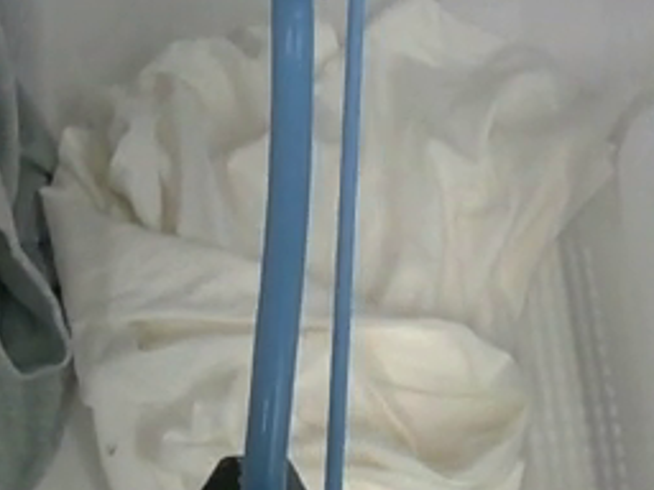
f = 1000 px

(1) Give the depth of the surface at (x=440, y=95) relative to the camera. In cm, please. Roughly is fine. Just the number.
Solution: 57
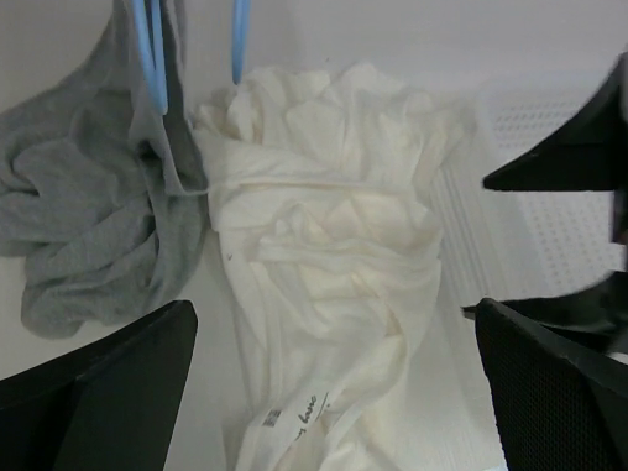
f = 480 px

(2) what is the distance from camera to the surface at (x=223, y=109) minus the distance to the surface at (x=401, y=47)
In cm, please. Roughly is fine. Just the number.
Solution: -13
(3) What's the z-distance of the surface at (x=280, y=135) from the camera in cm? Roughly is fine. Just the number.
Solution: 46
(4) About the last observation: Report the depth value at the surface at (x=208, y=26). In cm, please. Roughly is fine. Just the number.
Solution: 57
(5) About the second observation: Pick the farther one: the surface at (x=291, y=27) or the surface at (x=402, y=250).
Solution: surface at (x=291, y=27)
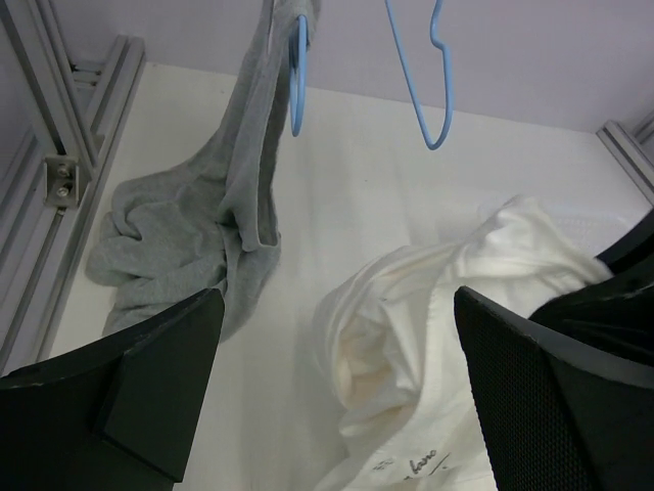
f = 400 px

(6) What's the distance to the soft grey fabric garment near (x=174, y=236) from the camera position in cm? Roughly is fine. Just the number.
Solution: 46
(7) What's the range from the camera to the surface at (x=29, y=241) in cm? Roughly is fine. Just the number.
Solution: 41
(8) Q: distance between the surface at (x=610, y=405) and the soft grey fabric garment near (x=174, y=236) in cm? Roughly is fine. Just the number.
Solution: 46
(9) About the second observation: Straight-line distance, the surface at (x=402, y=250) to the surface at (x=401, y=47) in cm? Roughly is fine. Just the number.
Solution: 28
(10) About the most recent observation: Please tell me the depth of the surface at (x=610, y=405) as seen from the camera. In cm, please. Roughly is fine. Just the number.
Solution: 6
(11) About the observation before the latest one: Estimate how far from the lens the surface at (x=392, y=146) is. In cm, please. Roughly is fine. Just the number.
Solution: 51
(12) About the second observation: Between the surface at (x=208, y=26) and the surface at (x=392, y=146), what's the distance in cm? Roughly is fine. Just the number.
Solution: 26
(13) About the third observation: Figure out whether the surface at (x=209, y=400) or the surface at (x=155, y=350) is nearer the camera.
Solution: surface at (x=155, y=350)
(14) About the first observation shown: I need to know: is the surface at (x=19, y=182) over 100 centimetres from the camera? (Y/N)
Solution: N
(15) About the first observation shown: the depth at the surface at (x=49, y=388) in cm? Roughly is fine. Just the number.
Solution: 48
